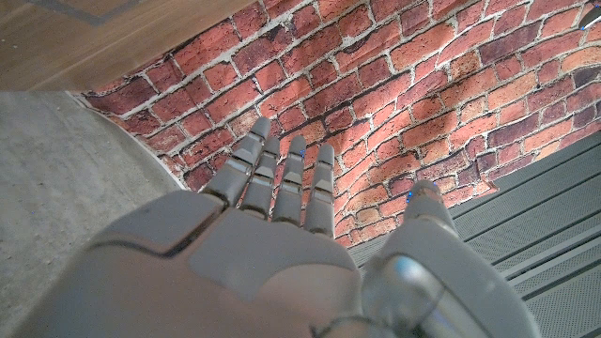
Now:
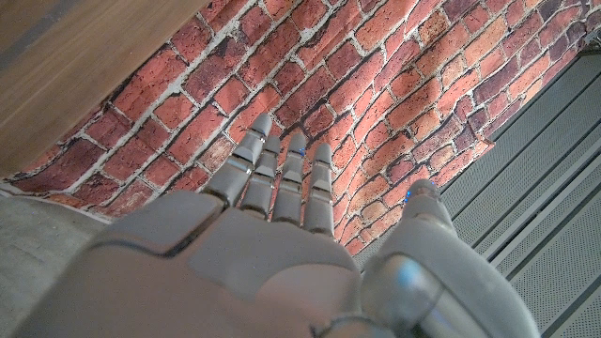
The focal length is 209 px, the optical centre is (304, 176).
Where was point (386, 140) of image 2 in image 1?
[396, 155]
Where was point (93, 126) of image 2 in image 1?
[153, 70]
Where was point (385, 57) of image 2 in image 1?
[412, 80]
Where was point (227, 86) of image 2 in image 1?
[268, 68]
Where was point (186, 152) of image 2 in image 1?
[220, 113]
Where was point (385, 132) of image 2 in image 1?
[396, 148]
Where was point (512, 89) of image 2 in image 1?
[527, 143]
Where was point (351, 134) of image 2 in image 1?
[365, 140]
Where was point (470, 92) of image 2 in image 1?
[485, 134]
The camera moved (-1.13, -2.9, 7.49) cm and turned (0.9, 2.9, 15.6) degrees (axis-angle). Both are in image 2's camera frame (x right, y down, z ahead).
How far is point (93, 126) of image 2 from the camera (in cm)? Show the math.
Match in image 1: (153, 70)
Lens distortion: small, but non-square pixels can throw off triangulation
Estimated depth ≈ 50.7 cm
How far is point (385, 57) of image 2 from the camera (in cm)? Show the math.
Match in image 1: (412, 80)
Lens distortion: small, but non-square pixels can throw off triangulation
Estimated depth ≈ 59.5 cm
